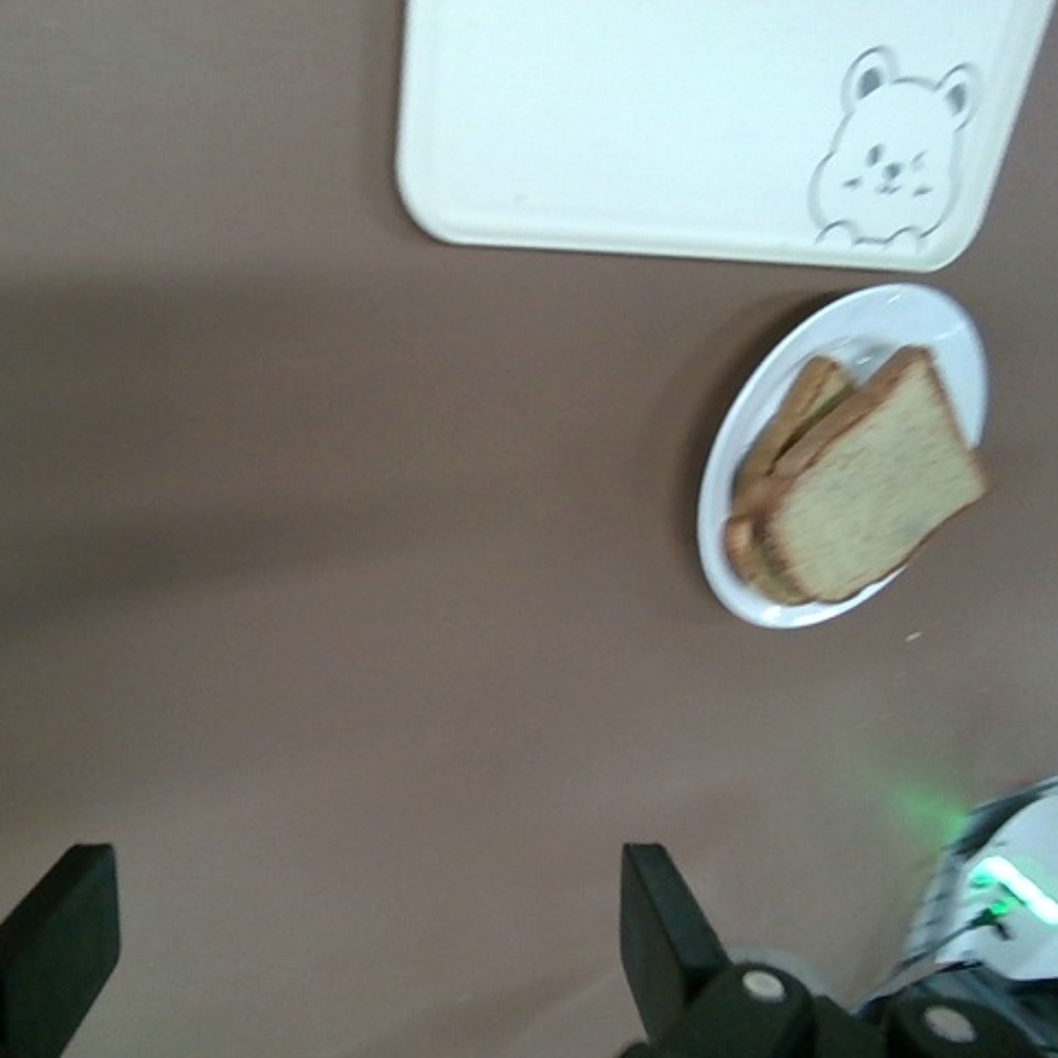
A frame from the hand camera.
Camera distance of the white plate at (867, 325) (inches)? That's 19.6 inches.
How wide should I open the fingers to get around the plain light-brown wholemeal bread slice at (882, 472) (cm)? Somewhere near 13.8 centimeters.
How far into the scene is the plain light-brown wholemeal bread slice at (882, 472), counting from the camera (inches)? Looks like 19.5 inches.
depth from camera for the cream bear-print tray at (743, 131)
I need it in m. 0.438 meters.
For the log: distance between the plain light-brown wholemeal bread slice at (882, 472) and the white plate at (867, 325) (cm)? Straight line: 8.7 centimeters.
